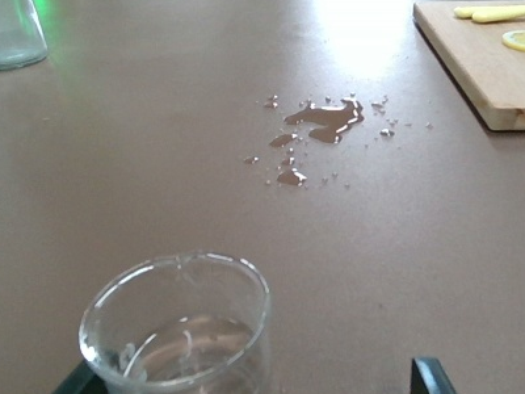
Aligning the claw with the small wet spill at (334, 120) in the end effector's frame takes 3.7 cm right and 8.0 cm up.
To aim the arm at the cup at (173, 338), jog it 3.1 cm left and 0.9 cm up.
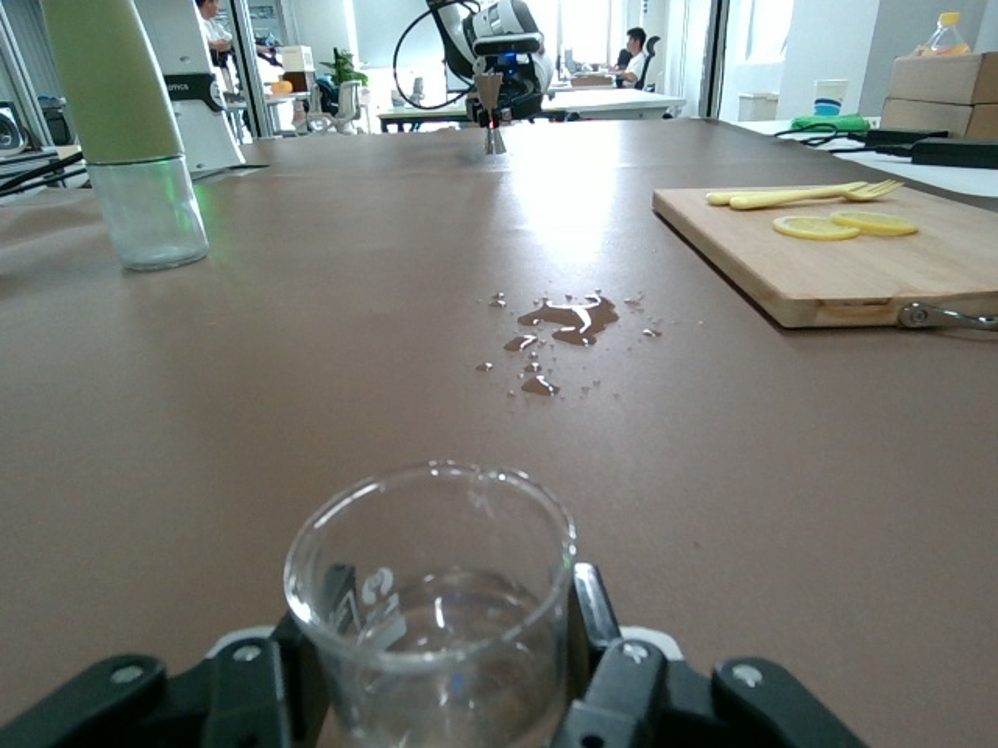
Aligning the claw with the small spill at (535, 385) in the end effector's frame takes 2.7 cm right and 4.2 cm up.
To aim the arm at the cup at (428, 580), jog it 0.8 cm left and 0.9 cm up.
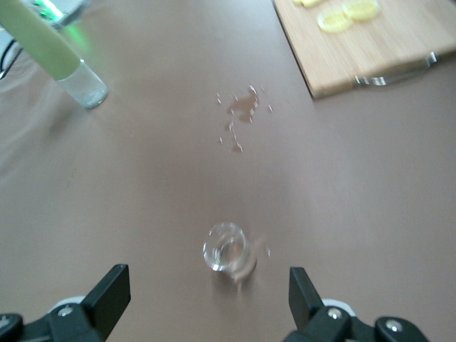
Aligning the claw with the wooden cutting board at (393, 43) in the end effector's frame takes 26.3 cm right and 22.6 cm up.
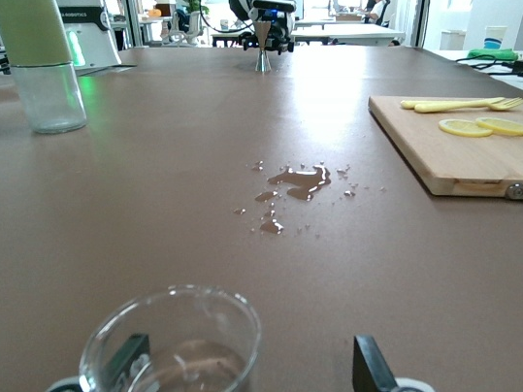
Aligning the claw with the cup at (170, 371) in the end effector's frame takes 3.8 cm left and 1.3 cm down.
